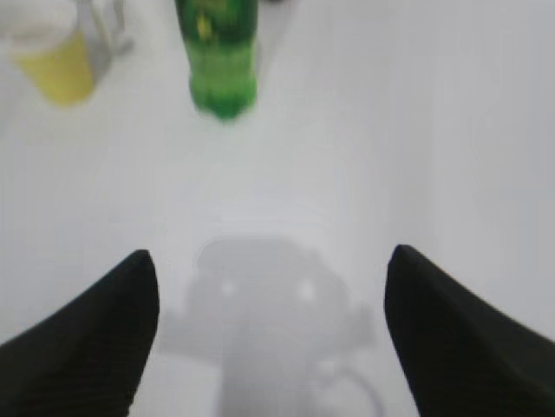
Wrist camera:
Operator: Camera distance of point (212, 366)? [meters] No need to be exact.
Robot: Maybe 0.32 m.
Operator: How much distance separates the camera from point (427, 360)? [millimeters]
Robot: Close to 94 mm.
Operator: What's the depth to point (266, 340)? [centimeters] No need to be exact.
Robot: It's about 33 cm away.
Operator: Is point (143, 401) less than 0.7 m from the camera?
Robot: Yes.
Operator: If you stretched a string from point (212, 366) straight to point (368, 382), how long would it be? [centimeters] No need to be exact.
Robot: 11 cm
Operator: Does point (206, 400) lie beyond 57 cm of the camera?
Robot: No.
